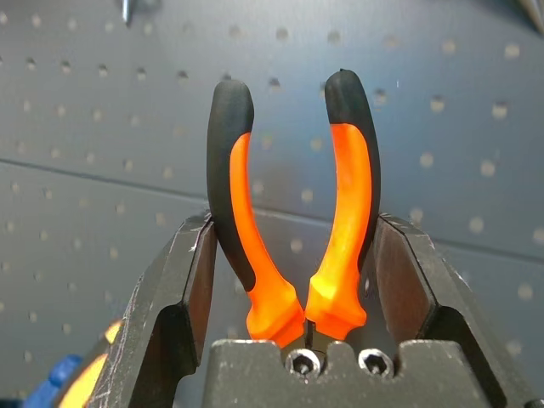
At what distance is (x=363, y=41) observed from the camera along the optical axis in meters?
0.160

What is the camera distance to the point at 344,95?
0.110 m

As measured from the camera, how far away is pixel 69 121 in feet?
0.656

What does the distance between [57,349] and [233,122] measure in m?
0.185

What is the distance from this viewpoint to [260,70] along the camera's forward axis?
172 mm

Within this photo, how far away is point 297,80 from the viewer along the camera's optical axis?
167mm

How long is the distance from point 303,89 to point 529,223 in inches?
4.57

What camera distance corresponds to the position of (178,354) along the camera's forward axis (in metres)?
0.088

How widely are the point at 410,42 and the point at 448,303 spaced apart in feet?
0.411

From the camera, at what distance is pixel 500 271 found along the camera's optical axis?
14.2cm

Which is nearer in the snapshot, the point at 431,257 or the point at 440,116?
the point at 431,257

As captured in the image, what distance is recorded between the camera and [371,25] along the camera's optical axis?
15.9 cm

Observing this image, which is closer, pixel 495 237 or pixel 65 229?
pixel 495 237

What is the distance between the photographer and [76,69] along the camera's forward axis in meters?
0.200

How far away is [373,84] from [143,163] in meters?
0.127

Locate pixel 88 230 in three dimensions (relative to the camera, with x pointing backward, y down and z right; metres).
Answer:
(-0.195, 0.016, -0.104)

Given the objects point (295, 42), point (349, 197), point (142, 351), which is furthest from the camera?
point (295, 42)

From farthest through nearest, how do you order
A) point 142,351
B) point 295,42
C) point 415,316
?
point 295,42 → point 415,316 → point 142,351

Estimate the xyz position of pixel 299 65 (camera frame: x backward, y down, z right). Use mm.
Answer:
(-167, -69, 16)

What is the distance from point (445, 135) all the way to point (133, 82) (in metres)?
0.165

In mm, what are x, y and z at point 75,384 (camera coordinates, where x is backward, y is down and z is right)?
(-135, 73, -77)

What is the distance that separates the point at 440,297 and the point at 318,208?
83 mm

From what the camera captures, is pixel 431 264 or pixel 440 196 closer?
pixel 431 264
